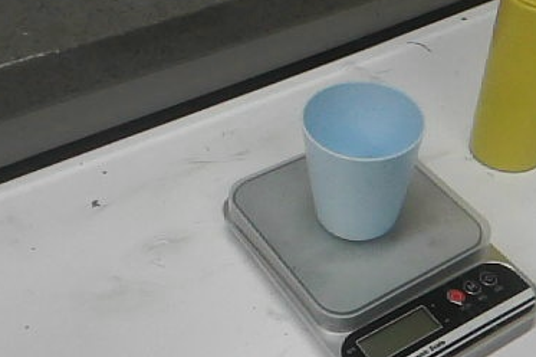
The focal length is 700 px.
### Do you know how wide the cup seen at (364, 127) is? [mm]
66 millimeters

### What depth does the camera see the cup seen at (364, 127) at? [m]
0.463 meters

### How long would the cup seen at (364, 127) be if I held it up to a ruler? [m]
0.100 meters

